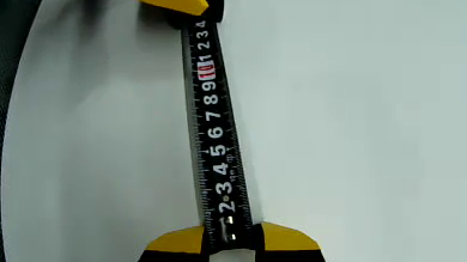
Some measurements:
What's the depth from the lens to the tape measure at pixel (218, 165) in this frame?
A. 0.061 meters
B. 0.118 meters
B
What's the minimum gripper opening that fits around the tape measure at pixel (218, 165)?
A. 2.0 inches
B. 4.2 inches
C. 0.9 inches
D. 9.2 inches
C
